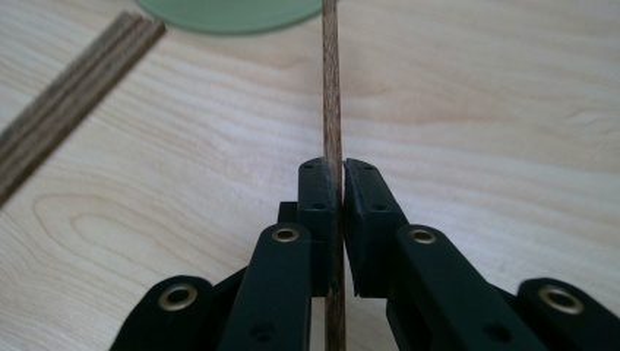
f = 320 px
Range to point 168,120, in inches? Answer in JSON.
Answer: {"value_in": 6.3}
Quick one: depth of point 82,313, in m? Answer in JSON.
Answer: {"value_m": 0.120}
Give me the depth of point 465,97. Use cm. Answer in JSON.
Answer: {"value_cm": 17.3}
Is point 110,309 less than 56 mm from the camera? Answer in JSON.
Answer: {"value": false}
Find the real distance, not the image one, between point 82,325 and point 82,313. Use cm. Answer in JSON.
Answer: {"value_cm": 0.4}
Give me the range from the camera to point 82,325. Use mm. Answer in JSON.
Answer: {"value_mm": 118}
